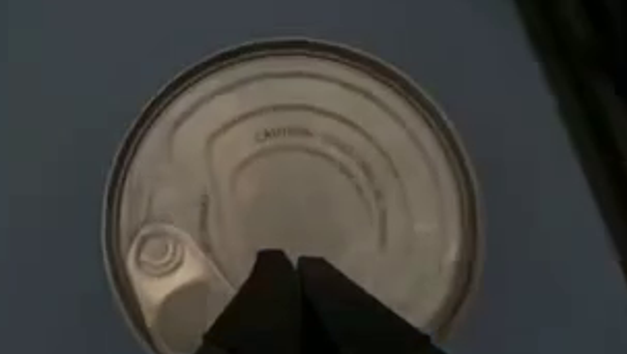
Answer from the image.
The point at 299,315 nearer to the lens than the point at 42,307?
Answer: yes
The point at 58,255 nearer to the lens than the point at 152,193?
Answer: no
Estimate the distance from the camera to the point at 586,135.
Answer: Somewhere near 203 mm.
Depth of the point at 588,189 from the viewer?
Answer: Its depth is about 203 mm.
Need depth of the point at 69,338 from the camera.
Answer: Roughly 178 mm.
